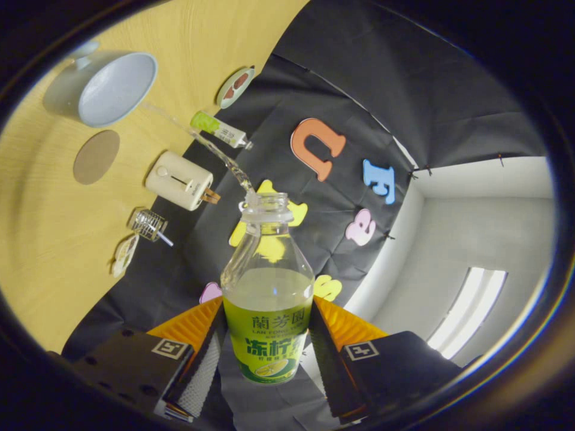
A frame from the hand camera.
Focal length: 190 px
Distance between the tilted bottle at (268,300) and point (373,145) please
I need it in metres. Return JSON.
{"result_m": 1.176}
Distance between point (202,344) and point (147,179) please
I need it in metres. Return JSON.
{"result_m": 0.491}
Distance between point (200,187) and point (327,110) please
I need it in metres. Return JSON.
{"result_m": 0.779}
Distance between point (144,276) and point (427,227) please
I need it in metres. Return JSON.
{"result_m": 1.998}
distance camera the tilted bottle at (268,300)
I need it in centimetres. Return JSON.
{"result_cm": 9.5}
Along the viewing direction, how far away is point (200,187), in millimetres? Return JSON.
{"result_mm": 424}
